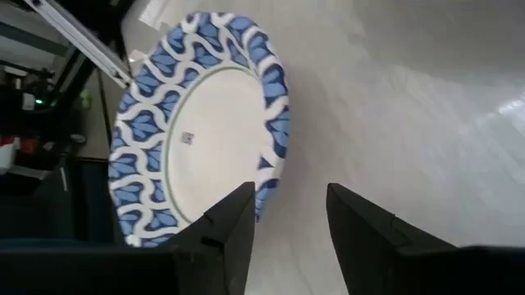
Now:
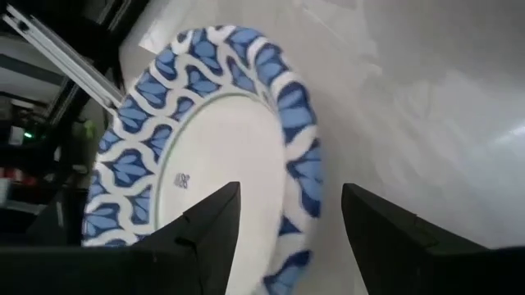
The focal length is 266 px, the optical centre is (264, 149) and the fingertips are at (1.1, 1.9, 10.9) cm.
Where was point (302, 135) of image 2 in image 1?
[276, 102]
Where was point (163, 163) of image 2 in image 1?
[172, 124]
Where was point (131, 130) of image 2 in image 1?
[146, 94]
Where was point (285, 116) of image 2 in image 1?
[266, 88]
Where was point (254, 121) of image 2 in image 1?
[246, 90]
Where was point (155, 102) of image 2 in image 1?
[166, 71]
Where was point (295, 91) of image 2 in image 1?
[275, 70]
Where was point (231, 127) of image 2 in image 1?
[228, 94]
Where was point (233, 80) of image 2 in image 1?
[231, 57]
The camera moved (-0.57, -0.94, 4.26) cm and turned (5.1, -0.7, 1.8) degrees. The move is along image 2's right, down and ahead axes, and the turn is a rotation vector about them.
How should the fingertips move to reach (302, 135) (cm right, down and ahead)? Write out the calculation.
Same point in image 1: (276, 102)
Lens distortion: small
Corrected for the turn = (276, 102) rotated by (-5.1, 0.7, -1.8) degrees = (278, 126)
Disparity in x = 278 - 302 = -24 px
Pixels from centre = 278 - 264 = 14 px
Depth = (focal length * move right - pixels from centre * move ahead) / disparity = (266 * (-0.57) - 14 * 4.26) / (-24) = (-151.62 - 59.64) / (-24) = -211.26 / (-24) = 8.8 cm
Right of the camera = (x - centre x) * depth / focal length = (302 - 264) * 8.8 / 266 = 1.3 cm
Down from the camera = (y - centre y) * depth / focal length = (135 - 149) * 8.8 / 266 = -0.5 cm
From the fingertips = (right, down, depth) - fingertips = (1.3, -0.5, 8.8) - (1.1, 1.9, 10.9) = (0.2, -2.4, -2.1) cm
Is that point where the fingertips would close? no
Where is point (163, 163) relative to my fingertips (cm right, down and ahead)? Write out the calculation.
Same point in image 1: (172, 124)
Lens distortion: small, but the point shifts too little to triangulate reliably
Estimated depth ≈ 19.0 cm
Right of the camera = (x - centre x) * depth / focal length = (163 - 264) * 19.0 / 266 = -7.2 cm
Down from the camera = (y - centre y) * depth / focal length = (163 - 149) * 19.0 / 266 = 1.0 cm
From the fingertips = (right, down, depth) - fingertips = (-7.2, 1.0, 19.0) - (1.1, 1.9, 10.9) = (-8.3, -0.9, 8.1) cm
Is that point where the fingertips would close? no
